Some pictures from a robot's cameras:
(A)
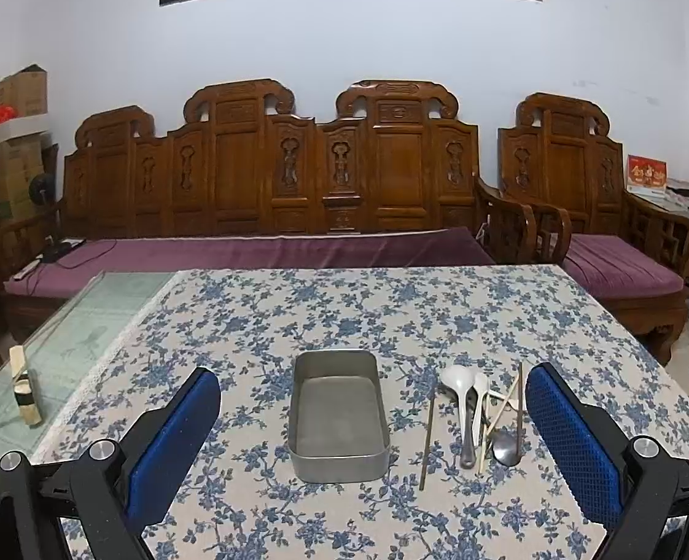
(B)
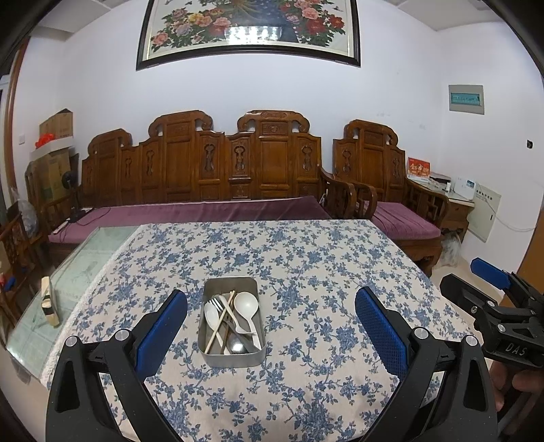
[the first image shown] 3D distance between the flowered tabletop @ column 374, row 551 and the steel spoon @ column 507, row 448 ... 0.23 meters.
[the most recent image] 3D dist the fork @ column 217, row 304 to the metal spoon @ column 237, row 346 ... 0.12 meters.
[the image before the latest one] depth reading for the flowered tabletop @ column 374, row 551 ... 0.33 meters.
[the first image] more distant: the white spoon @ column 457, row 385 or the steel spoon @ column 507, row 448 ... The white spoon.
